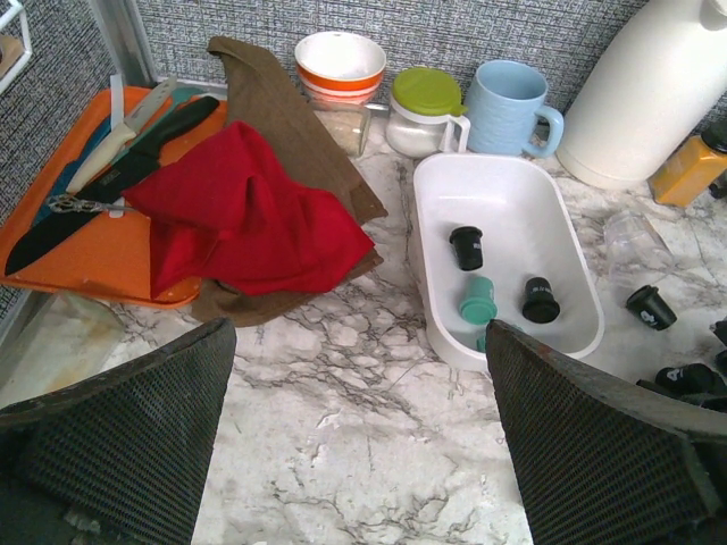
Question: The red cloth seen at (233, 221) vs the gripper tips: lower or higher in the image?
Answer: higher

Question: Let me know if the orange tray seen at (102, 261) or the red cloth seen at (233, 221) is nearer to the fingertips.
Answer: the red cloth

